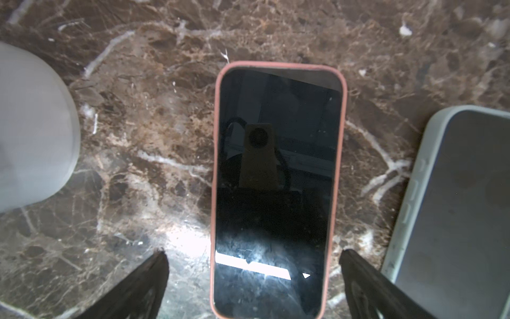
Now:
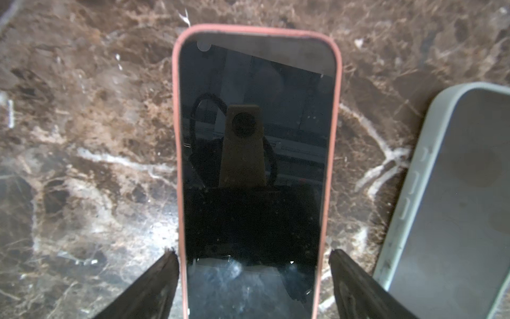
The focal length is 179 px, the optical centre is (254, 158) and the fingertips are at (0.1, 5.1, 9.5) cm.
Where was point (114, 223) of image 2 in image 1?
[159, 212]
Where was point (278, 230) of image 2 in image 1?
[292, 226]
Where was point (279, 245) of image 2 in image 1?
[293, 238]
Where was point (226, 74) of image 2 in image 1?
[254, 96]
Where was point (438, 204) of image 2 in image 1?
[437, 211]
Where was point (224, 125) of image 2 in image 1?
[243, 138]
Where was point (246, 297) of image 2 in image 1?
[263, 282]
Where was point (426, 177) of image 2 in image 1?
[424, 185]
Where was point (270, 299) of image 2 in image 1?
[283, 287]
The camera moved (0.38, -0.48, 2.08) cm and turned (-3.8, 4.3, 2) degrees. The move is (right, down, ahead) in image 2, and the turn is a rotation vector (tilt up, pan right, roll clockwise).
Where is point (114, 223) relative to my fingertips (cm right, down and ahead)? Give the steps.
Same point in image 1: (159, 212)
Lens distortion: small
Corrected for the turn = (159, 212) rotated by (3.8, -4.3, -2) degrees = (145, 205)
Disparity in x = 145 - 114 = 31 px
Pixels from centre = 145 - 254 = -109 px
Depth = (focal length * move right - pixels from centre * move ahead) / disparity = (179 * 0.38 - (-109) * 2.08) / 31 = (68.02 - (-226.72)) / 31 = 294.74 / 31 = 9.5 cm
Right of the camera ≈ -7.5 cm
Down from the camera ≈ 3.2 cm
Offset = (right, down, depth) - fingertips = (-7.5, 3.2, 9.5) - (0.1, 5.1, 9.5) = (-7.6, -1.9, 0.0) cm
Would closing now pinch that exact spot? no
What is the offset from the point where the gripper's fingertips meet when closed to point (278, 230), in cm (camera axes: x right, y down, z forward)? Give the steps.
Same point in image 1: (292, 226)
Lens distortion: small
Corrected for the turn = (292, 226) rotated by (3.8, -4.3, -2) degrees = (280, 211)
Disparity in y = 211 - 230 = -19 px
Pixels from centre = 211 - 158 = 53 px
Depth = (focal length * move down - pixels from centre * move ahead) / disparity = (179 * (-0.48) - 53 * 2.08) / (-19) = (-85.92 - 110.24) / (-19) = -196.16 / (-19) = 10.3 cm
Right of the camera ≈ 1.4 cm
Down from the camera ≈ 3.9 cm
Offset = (right, down, depth) - fingertips = (1.4, 3.9, 10.3) - (0.1, 5.1, 9.5) = (1.3, -1.2, 0.8) cm
Would closing now pinch that exact spot? maybe
